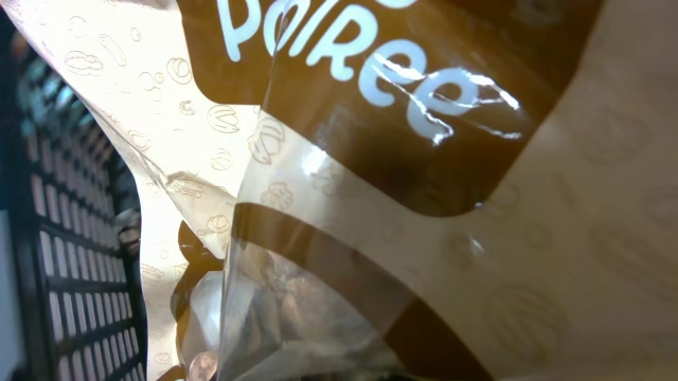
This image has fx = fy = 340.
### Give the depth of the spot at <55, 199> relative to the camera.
Approximately 241 millimeters.

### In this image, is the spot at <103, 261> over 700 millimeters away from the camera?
No.

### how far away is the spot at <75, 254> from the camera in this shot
Approximately 255 millimeters.

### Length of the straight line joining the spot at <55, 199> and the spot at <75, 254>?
Approximately 44 millimeters.

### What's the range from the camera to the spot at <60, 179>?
Approximately 255 millimeters.

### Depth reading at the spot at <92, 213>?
Approximately 298 millimeters.

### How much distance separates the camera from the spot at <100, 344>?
Approximately 261 millimeters.

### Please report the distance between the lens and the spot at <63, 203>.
Approximately 249 millimeters.

